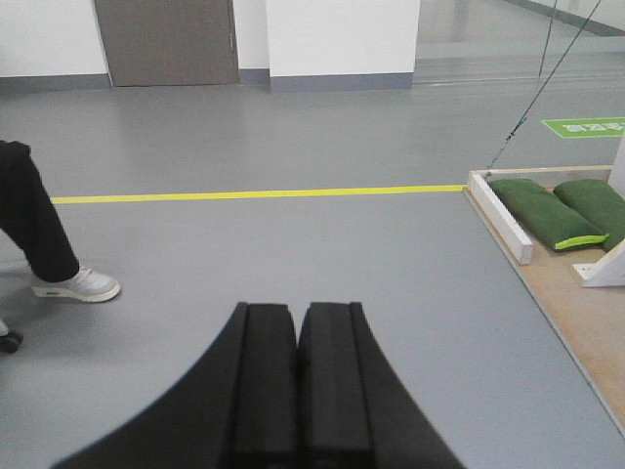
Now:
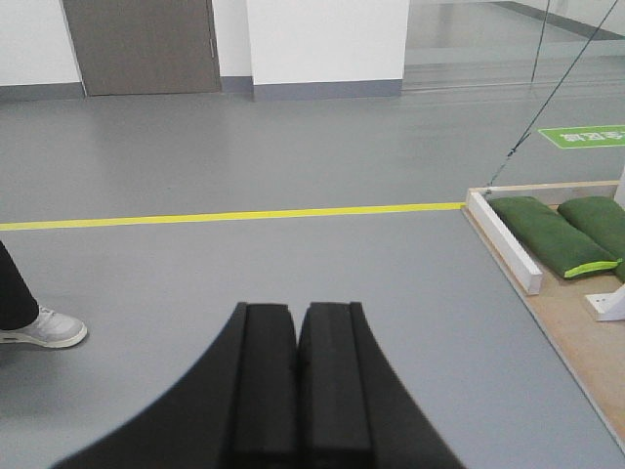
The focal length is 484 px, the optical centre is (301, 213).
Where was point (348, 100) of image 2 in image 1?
[360, 92]
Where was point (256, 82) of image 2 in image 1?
[272, 74]
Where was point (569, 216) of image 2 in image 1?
[563, 196]
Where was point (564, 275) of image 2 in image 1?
[555, 247]
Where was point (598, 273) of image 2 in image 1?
[587, 246]
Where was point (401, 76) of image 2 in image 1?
[412, 70]
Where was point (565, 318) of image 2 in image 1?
[553, 284]
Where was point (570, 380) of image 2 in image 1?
[553, 336]
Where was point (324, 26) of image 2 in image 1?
[339, 21]
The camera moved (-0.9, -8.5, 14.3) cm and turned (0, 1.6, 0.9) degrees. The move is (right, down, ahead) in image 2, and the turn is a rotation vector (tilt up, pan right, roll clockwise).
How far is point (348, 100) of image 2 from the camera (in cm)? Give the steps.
In image 1: (360, 92)
Lens distortion: small
Without the rotation = (360, 92) rotated by (0, -1.6, -0.9) degrees = (344, 92)
Shift in y = 92 - 100 = -8 px, too small to triangulate
Estimated depth: about 305.3 cm
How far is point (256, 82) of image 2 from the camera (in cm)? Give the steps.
In image 1: (272, 74)
Lens distortion: small
Without the rotation = (272, 74) rotated by (0, -1.6, -0.9) degrees = (256, 74)
Shift in y = 74 - 82 = -8 px, too small to triangulate
Estimated depth: about 304.2 cm
